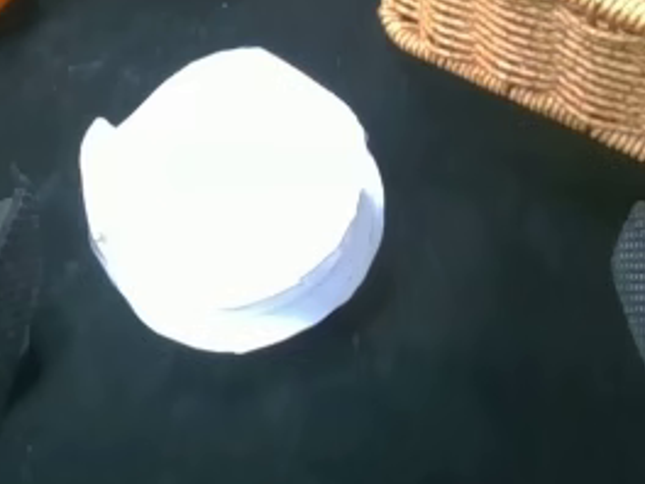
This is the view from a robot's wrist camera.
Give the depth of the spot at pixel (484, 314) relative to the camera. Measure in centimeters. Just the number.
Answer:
26.5
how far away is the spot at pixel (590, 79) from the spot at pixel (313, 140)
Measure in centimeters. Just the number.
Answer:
9.1
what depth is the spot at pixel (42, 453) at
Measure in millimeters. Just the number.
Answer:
272
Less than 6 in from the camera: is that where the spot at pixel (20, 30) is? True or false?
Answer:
False.
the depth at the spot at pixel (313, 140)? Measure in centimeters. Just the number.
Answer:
26.6
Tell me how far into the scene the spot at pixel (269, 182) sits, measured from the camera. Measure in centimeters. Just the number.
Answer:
26.5
